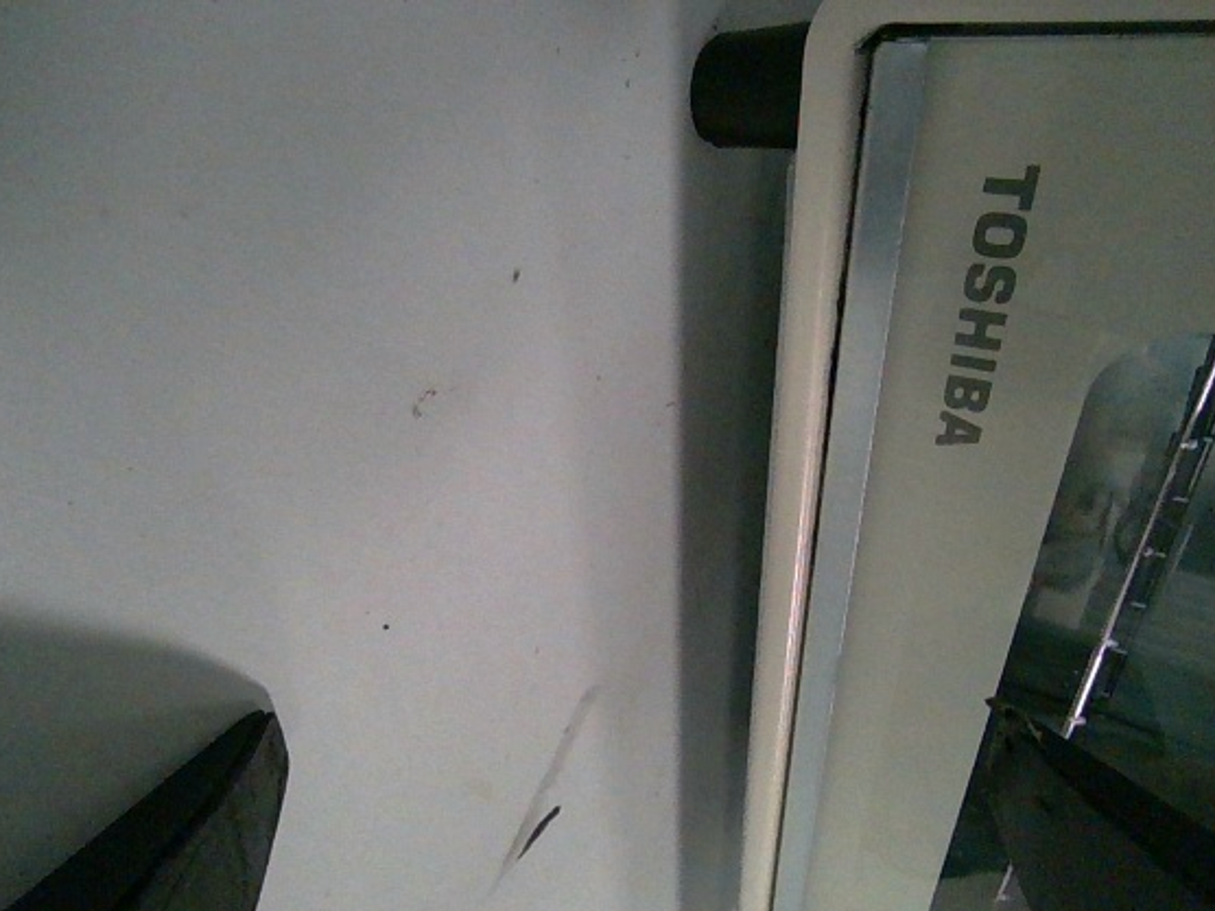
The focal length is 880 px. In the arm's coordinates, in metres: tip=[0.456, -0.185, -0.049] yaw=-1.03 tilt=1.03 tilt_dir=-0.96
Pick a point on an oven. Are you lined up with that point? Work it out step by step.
Oven: pixel (977, 547)
Where the gripper would land, going straight down: (425, 647)
Offset right in the image ≈ 0.059 m
Offset up in the image ≈ 0.007 m
Image right, in the arm's axes = (cos(yaw), sin(yaw)) = (cos(-1.03), sin(-1.03)) = (0.515, -0.857)
Image up, in the arm's axes = (-sin(yaw), cos(yaw)) = (0.857, 0.515)
Move = offset right · image right + offset up · image up = 0.059 · (0.515, -0.857) + 0.007 · (0.857, 0.515) = (0.036, -0.047) m
New position = tip + move = (0.456, -0.185) + (0.036, -0.047) = (0.492, -0.232) m
Length of the move = √(0.036² + (-0.047)²) = 0.059 m
Lined up (within 0.02 m)? 0.059 ≥ 0.02, so no
